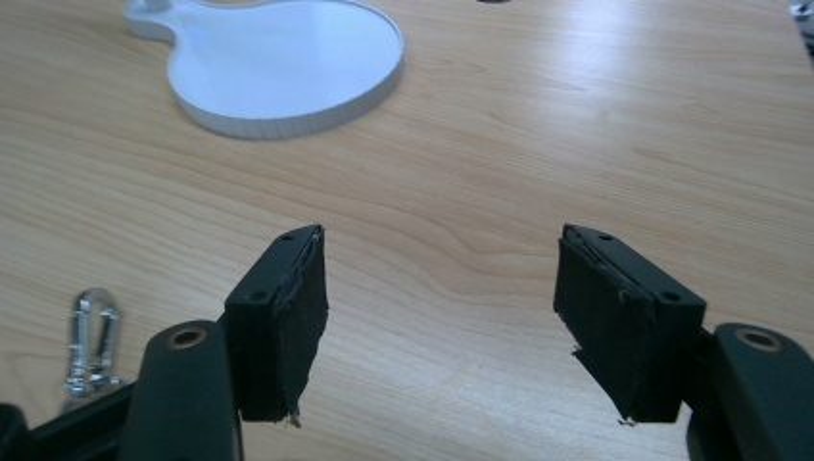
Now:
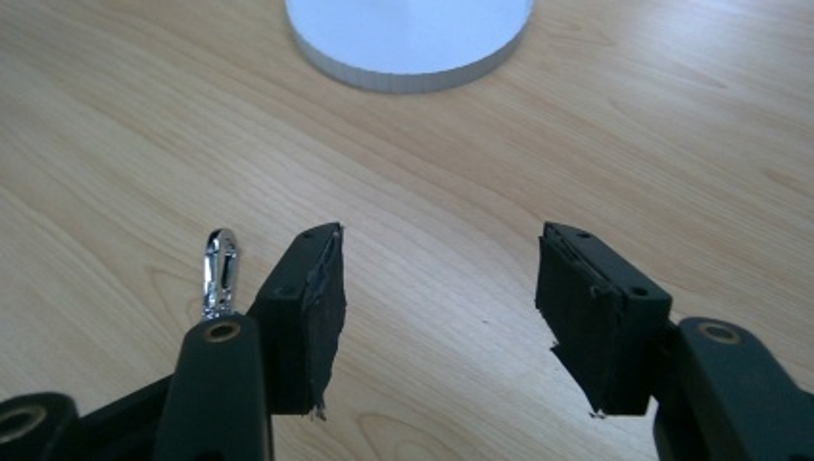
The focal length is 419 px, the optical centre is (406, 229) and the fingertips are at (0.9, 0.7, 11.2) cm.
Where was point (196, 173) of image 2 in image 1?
[72, 244]
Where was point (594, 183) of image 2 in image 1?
[486, 184]
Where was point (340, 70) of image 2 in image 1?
[226, 124]
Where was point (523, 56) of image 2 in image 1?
[404, 90]
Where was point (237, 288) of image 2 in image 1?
[119, 353]
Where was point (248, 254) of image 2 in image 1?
[132, 315]
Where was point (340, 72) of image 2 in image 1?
[227, 126]
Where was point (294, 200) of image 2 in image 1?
[184, 252]
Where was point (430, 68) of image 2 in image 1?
[315, 107]
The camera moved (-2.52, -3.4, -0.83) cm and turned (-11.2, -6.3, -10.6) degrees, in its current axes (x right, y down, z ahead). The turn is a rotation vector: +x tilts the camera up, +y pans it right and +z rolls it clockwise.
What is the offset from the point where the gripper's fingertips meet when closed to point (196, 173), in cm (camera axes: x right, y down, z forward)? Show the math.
Same point in image 1: (72, 244)
Lens distortion: small
Without the rotation = (72, 244) rotated by (11.2, 6.3, 10.6) degrees = (144, 109)
Shift in y = 109 - 173 = -64 px
Pixels from centre = 109 - 229 = -120 px
Depth = (focal length * move down - pixels from centre * move ahead) / shift = (419 * (-3.4) - (-120) * (-0.83)) / (-64) = (-1424.6 - 99.6) / (-64) = -1524.2 / (-64) = 23.8 cm
Right of the camera = (x - centre x) * depth / focal length = (196 - 406) * 23.8 / 419 = -11.9 cm
Down from the camera = (y - centre y) * depth / focal length = (173 - 229) * 23.8 / 419 = -3.2 cm
Offset = (right, down, depth) - fingertips = (-11.9, -3.2, 23.8) - (0.9, 0.7, 11.2) = (-12.8, -3.9, 12.6) cm
Would the fingertips close on that exact spot? no
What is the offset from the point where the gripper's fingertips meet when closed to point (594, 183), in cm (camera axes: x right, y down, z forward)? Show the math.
Same point in image 1: (486, 184)
Lens distortion: small
Without the rotation = (486, 184) rotated by (11.2, 6.3, 10.6) degrees = (554, 117)
Shift in y = 117 - 183 = -66 px
Pixels from centre = 117 - 229 = -112 px
Depth = (focal length * move down - pixels from centre * move ahead) / shift = (419 * (-3.4) - (-112) * (-0.83)) / (-66) = (-1424.6 - 92.96) / (-66) = -1517.56 / (-66) = 23.0 cm
Right of the camera = (x - centre x) * depth / focal length = (594 - 406) * 23.0 / 419 = 10.3 cm
Down from the camera = (y - centre y) * depth / focal length = (183 - 229) * 23.0 / 419 = -2.5 cm
Offset = (right, down, depth) - fingertips = (10.3, -2.5, 23.0) - (0.9, 0.7, 11.2) = (9.4, -3.2, 11.8) cm
Would the fingertips close on that exact spot? no
